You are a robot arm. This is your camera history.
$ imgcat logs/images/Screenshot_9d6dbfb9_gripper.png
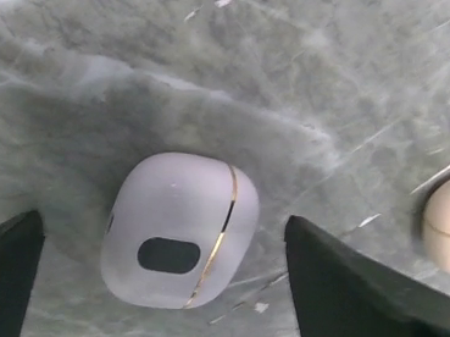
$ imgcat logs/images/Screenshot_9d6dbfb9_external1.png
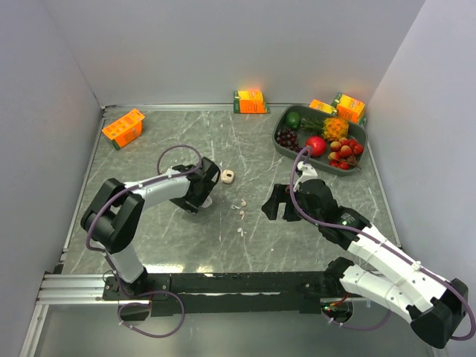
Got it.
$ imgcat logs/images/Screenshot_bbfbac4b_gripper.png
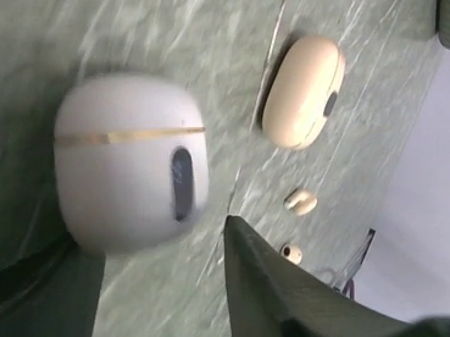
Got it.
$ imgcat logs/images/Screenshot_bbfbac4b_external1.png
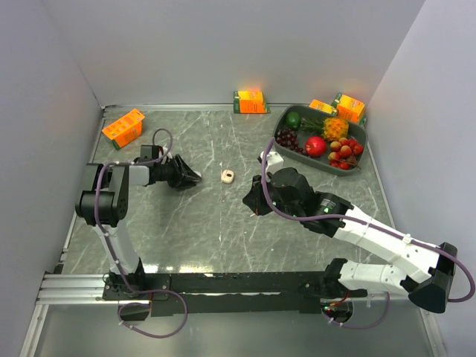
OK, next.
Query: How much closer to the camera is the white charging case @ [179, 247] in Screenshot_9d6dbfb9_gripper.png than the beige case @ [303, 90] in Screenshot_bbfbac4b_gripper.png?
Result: 65 mm
